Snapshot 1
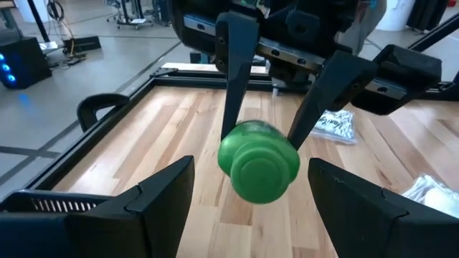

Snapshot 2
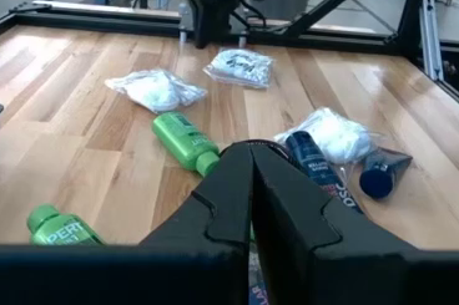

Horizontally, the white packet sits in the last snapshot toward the left.
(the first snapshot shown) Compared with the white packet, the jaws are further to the left in the image.
